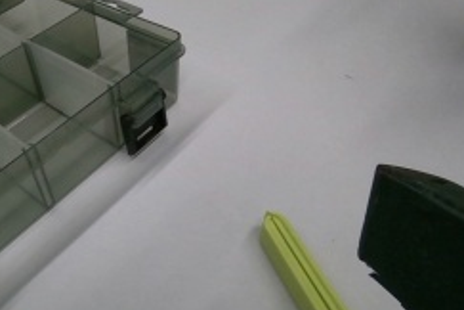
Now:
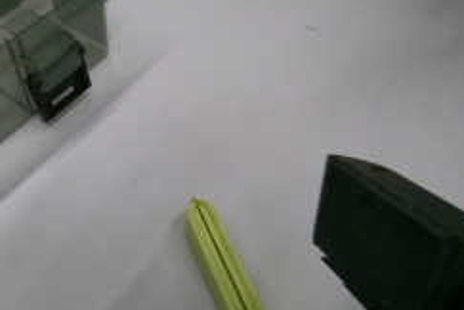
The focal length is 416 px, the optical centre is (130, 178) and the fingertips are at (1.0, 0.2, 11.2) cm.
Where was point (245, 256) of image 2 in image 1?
[316, 257]
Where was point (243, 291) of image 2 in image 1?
[318, 284]
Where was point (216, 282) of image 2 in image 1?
[294, 276]
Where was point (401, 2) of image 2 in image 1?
[427, 55]
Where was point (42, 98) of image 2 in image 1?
[132, 134]
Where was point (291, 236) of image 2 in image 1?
[352, 244]
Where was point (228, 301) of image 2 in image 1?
[306, 291]
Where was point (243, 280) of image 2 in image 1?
[317, 275]
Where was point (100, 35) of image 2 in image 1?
[172, 85]
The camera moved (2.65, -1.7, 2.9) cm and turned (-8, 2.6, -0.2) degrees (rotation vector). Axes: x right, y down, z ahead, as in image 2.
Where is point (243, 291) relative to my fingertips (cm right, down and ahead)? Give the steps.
Same point in image 1: (318, 284)
Lens distortion: small
Corrected for the turn = (318, 284) rotated by (8, -2.6, 0.2) degrees = (291, 223)
Disparity in y = 223 - 291 = -68 px
Pixels from centre = 223 - 178 = 45 px
Depth = (focal length * move down - pixels from centre * move ahead) / disparity = (416 * (-1.7) - 45 * 2.9) / (-68) = (-707.2 - 130.5) / (-68) = -837.7 / (-68) = 12.3 cm
Right of the camera = (x - centre x) * depth / focal length = (243 - 130) * 12.3 / 416 = 3.3 cm
Down from the camera = (y - centre y) * depth / focal length = (291 - 178) * 12.3 / 416 = 3.3 cm
Offset = (right, down, depth) - fingertips = (3.3, 3.3, 12.3) - (1.0, 0.2, 11.2) = (2.3, 3.1, 1.1) cm
Would the fingertips close on that exact spot? no
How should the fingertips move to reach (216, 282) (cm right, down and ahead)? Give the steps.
Same point in image 1: (294, 276)
Lens distortion: small
Corrected for the turn = (294, 276) rotated by (8, -2.6, 0.2) degrees = (269, 216)
Disparity in y = 216 - 282 = -66 px
Pixels from centre = 216 - 178 = 38 px
Depth = (focal length * move down - pixels from centre * move ahead) / disparity = (416 * (-1.7) - 38 * 2.9) / (-66) = (-707.2 - 110.2) / (-66) = -817.4 / (-66) = 12.4 cm
Right of the camera = (x - centre x) * depth / focal length = (216 - 130) * 12.4 / 416 = 2.6 cm
Down from the camera = (y - centre y) * depth / focal length = (282 - 178) * 12.4 / 416 = 3.1 cm
Offset = (right, down, depth) - fingertips = (2.6, 3.1, 12.4) - (1.0, 0.2, 11.2) = (1.6, 2.9, 1.2) cm
Would the fingertips close on that exact spot? no
